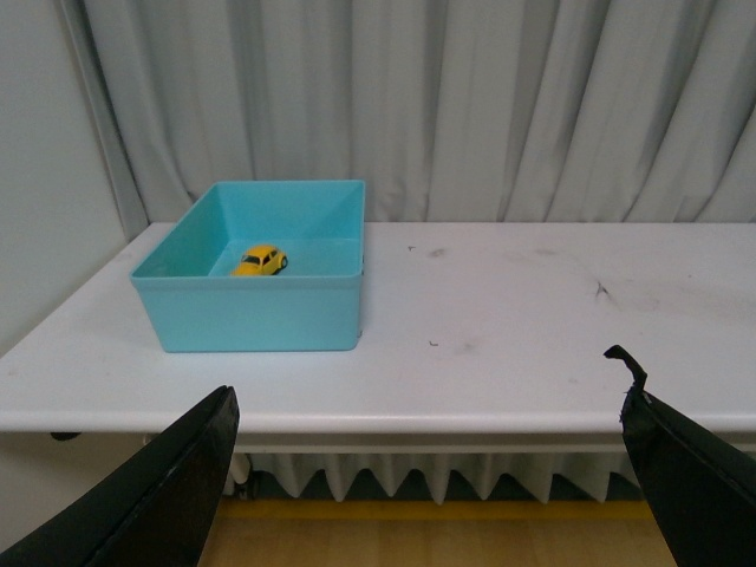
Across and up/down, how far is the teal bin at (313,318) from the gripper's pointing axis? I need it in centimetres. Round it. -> Shift 7 cm left and 20 cm down.
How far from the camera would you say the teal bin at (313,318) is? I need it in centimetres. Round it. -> Around 49 cm.
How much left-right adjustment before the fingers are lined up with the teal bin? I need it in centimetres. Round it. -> My estimate is 7 cm left.
